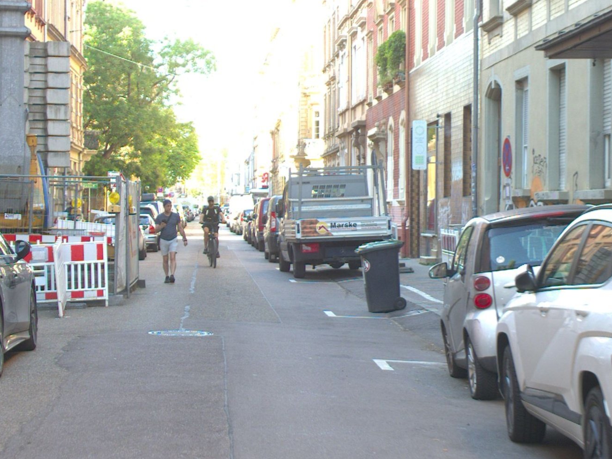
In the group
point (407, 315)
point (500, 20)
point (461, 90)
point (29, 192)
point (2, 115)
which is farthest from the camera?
point (461, 90)

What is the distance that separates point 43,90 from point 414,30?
1996 centimetres

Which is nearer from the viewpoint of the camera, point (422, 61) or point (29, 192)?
point (29, 192)

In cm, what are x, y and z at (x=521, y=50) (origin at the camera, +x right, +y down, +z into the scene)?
(415, -343, 3074)

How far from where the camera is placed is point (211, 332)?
61.5 ft

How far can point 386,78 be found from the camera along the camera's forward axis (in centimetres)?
5711

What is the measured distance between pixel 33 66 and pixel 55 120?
2.63 meters

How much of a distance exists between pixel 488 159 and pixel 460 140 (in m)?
5.13

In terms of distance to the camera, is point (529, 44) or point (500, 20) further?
point (500, 20)

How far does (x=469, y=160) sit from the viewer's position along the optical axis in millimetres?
37021

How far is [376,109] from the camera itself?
60132 mm

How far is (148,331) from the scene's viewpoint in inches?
738

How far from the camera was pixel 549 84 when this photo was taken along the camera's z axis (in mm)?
27931

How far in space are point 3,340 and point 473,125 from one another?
23866 mm

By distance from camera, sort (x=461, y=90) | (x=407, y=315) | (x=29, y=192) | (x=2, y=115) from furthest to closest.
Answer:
(x=461, y=90) > (x=2, y=115) > (x=29, y=192) > (x=407, y=315)

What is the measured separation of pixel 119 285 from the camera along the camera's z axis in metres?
24.4

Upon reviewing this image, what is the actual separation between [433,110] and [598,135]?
772 inches

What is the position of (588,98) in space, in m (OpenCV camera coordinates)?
(4.42, -2.03, 24.91)

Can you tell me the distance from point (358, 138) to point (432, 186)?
806 inches

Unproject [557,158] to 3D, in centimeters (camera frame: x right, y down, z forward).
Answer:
(428, -121, 2714)

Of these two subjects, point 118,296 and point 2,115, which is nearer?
point 118,296

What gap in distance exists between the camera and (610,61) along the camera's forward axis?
2379 cm

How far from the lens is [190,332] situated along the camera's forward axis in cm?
1866
